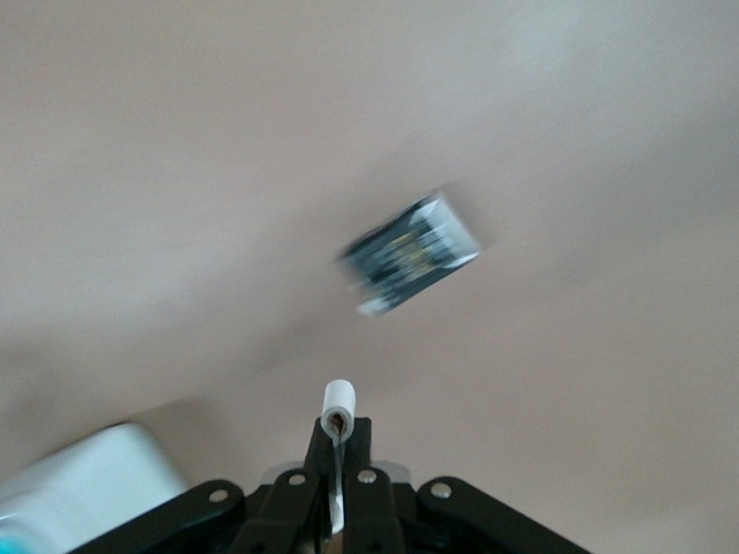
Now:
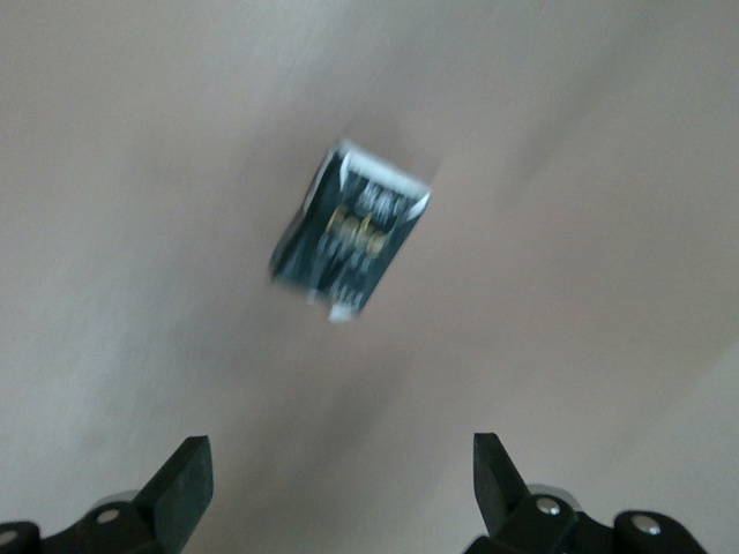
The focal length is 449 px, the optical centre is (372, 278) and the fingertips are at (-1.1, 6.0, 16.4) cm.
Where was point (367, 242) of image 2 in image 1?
[416, 266]
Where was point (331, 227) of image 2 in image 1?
[392, 246]
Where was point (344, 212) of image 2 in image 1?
[407, 240]
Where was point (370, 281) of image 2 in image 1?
[404, 294]
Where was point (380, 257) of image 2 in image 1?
[417, 282]
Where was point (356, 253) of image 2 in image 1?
[403, 270]
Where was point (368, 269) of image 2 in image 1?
[406, 285]
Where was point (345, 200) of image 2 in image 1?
[412, 232]
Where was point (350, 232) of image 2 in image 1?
[404, 255]
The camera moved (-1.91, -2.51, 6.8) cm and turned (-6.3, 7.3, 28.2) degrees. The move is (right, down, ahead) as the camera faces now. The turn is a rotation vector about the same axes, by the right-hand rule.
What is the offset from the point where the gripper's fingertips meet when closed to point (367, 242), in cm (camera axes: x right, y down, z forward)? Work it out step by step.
Match in image 1: (416, 266)
Lens distortion: small
Without the rotation = (416, 266) rotated by (6.3, -7.3, -28.2) degrees = (338, 213)
Disparity in x = 338 - 367 = -29 px
Pixels from centre = 338 - 372 = -34 px
Depth = (focal length * move right - pixels from centre * move ahead) / disparity = (449 * (-1.91) - (-34) * 6.8) / (-29) = (-857.59 - (-231.2)) / (-29) = -626.39 / (-29) = 21.6 cm
Right of the camera = (x - centre x) * depth / focal length = (367 - 372) * 21.6 / 449 = -0.2 cm
Down from the camera = (y - centre y) * depth / focal length = (242 - 278) * 21.6 / 449 = -1.7 cm
From the fingertips = (right, down, depth) - fingertips = (-0.2, -1.7, 21.6) - (-1.1, 6.0, 16.4) = (0.9, -7.7, 5.2) cm
Between the fingers? no
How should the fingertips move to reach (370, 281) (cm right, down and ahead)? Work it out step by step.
Match in image 1: (404, 294)
Lens distortion: small
Without the rotation = (404, 294) rotated by (6.3, -7.3, -28.2) degrees = (341, 243)
Disparity in y = 243 - 281 = -38 px
Pixels from centre = 243 - 278 = -35 px
Depth = (focal length * move down - pixels from centre * move ahead) / disparity = (449 * (-2.51) - (-35) * 6.8) / (-38) = (-1126.99 - (-238)) / (-38) = -888.99 / (-38) = 23.4 cm
Right of the camera = (x - centre x) * depth / focal length = (370 - 372) * 23.4 / 449 = -0.1 cm
Down from the camera = (y - centre y) * depth / focal length = (281 - 278) * 23.4 / 449 = 0.2 cm
From the fingertips = (right, down, depth) - fingertips = (-0.1, 0.2, 23.4) - (-1.1, 6.0, 16.4) = (1.0, -5.8, 7.0) cm
Between the fingers? no
